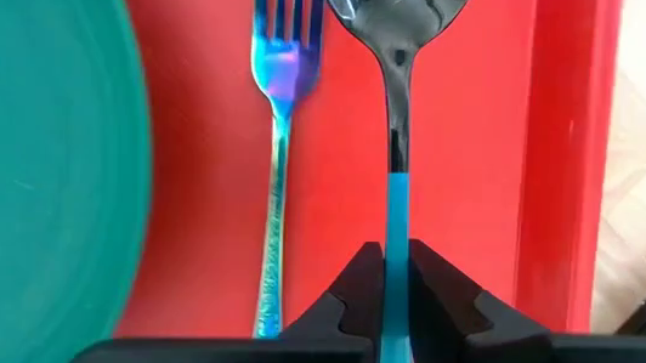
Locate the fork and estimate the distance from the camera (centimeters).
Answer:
(281,79), 14.5 centimeters

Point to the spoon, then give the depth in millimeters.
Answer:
[397, 43], 85 millimeters

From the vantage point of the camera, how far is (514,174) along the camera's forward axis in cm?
15.2

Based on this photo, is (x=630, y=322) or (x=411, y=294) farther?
(x=630, y=322)

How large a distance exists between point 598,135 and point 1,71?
21.0 centimetres

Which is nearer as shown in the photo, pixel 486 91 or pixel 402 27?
pixel 402 27

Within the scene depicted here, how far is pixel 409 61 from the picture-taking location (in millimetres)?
86

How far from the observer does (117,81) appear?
144 millimetres

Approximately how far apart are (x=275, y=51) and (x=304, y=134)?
0.031 m

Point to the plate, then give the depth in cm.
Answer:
(30, 152), 14.5 cm

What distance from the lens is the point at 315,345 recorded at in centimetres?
3.4

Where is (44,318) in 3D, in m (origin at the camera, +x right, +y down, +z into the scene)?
(-0.105, 0.052, 0.152)

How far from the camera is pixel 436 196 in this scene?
0.152m

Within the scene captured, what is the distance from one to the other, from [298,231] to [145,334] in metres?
0.072

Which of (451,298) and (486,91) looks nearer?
(451,298)

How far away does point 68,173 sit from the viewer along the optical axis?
147 mm

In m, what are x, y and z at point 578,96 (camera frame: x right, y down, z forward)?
(0.092, -0.031, 0.135)

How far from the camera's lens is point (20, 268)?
15.0cm

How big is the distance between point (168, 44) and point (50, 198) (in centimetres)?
7.1

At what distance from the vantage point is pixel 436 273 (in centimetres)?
8.0
